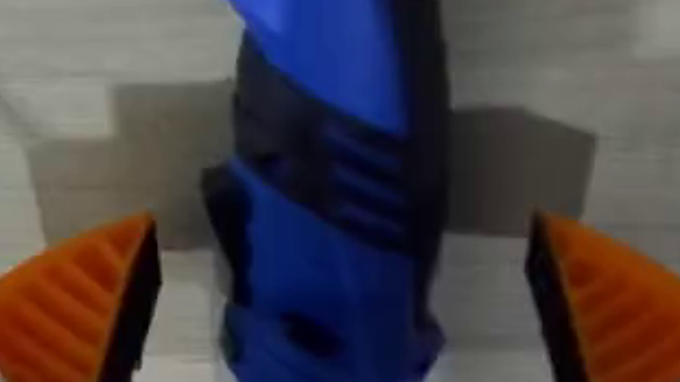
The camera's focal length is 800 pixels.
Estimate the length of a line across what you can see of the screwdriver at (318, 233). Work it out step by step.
True size ≈ 5.1 cm
Endpoints: (215, 234), (443, 232)
Apparent size = sqrt((443 - 215)^2 + (234 - 232)^2) = 228 px
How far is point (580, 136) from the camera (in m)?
0.201
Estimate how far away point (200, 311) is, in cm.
23.0
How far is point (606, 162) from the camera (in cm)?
20.5
